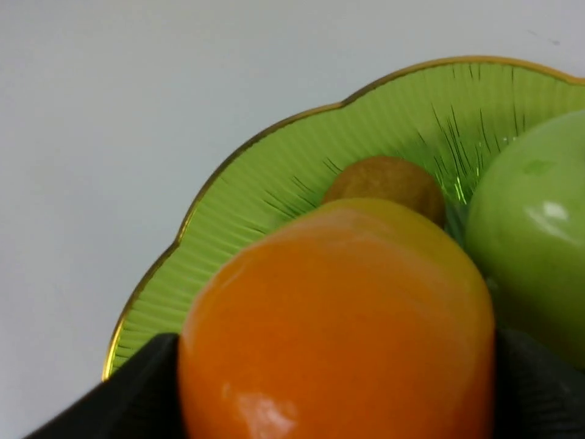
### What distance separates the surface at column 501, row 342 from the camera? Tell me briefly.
Somewhere near 10.8 cm.

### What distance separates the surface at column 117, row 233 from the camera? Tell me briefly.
Somewhere near 31.9 cm.

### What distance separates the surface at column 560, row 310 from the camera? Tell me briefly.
Somewhere near 15.1 cm.

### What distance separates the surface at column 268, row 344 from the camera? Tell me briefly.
Somewhere near 9.9 cm.

